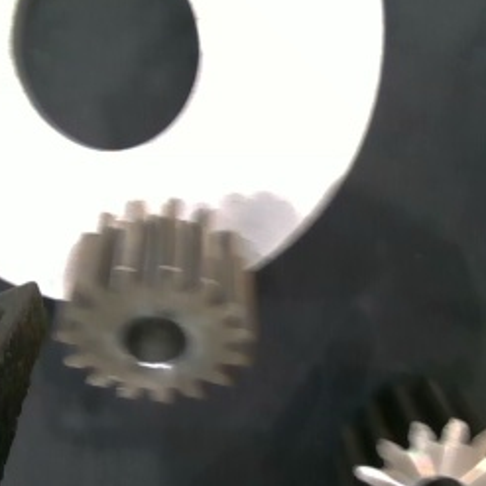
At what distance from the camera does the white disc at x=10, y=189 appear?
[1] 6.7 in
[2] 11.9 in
1
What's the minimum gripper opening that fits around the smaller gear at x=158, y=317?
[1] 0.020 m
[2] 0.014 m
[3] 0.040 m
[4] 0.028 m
3
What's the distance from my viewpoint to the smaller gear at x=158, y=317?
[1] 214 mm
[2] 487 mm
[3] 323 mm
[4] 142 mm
4
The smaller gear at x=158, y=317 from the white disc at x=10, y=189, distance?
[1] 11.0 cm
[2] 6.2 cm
2
